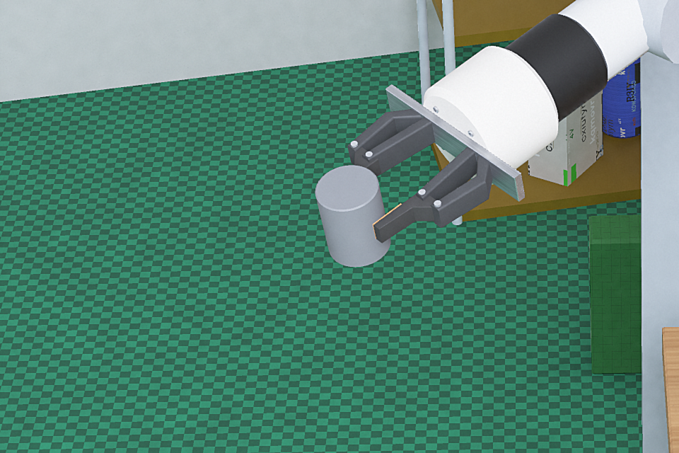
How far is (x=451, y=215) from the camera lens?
6.093ft

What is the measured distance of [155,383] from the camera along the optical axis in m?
3.799

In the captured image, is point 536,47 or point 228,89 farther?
point 228,89

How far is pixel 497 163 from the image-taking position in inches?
73.39

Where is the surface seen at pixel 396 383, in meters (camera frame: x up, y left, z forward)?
(-0.202, -0.073, 3.769)

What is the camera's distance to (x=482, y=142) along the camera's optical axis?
6.150 ft

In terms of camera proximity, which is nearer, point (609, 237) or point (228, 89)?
point (609, 237)

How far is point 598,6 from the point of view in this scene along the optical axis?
192.6 centimetres

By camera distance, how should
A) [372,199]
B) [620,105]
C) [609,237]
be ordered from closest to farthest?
[372,199]
[609,237]
[620,105]

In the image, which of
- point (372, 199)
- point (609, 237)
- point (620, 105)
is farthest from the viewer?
point (620, 105)

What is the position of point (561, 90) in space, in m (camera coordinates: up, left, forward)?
(0.088, -0.144, 1.900)

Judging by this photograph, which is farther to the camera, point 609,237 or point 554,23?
point 609,237

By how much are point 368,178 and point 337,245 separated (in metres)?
0.049

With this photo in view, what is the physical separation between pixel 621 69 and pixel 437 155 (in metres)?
2.272

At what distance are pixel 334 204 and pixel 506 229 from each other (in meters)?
2.237

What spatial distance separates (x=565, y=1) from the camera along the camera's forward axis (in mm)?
3999

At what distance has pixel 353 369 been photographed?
3800 mm

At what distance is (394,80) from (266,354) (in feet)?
2.414

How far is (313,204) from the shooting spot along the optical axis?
13.612ft

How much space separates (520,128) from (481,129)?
0.028 metres

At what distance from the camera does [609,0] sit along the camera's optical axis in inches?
75.90

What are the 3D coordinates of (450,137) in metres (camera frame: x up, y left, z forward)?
(0.057, -0.072, 1.893)

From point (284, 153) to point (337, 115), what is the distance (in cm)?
13.0
